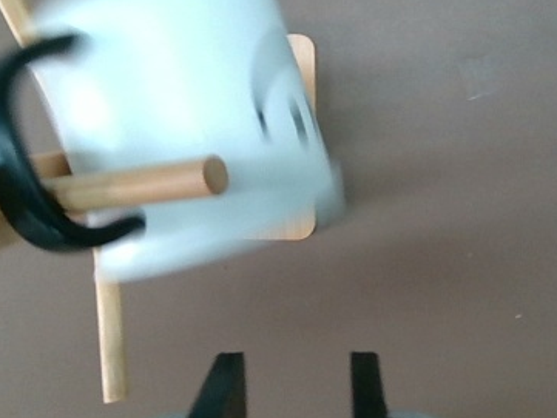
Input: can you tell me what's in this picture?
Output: a blurry white mug with a black handle is by a wooden peg stand on a plain brownish-grey surface, with two dark gripper fingers at the bottom edge.
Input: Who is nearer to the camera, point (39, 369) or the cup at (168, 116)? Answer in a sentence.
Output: In the depth comparison of point (39, 369) and the cup at (168, 116), the closer one is the cup at (168, 116).
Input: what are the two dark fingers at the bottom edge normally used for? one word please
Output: gripping
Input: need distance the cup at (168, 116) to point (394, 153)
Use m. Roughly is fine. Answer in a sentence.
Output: The actual distance between the cup at (168, 116) and point (394, 153) is close to 0.31 metres.
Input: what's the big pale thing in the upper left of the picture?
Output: it's a white mug with a black handle.
